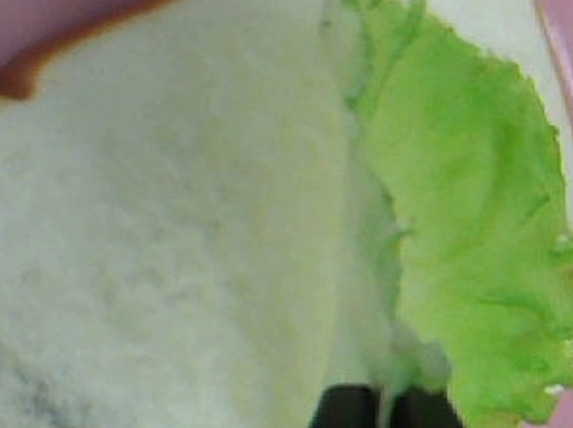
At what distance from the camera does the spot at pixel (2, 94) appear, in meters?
About 0.163m from the camera.
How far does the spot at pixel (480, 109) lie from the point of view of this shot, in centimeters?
Close to 17.0cm.
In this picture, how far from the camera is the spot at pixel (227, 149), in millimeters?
165mm from the camera.
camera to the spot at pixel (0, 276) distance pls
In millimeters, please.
160mm.
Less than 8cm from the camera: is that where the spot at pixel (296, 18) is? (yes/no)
No.
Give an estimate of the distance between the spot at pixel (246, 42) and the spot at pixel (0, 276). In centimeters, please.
Straight line: 5.7cm.
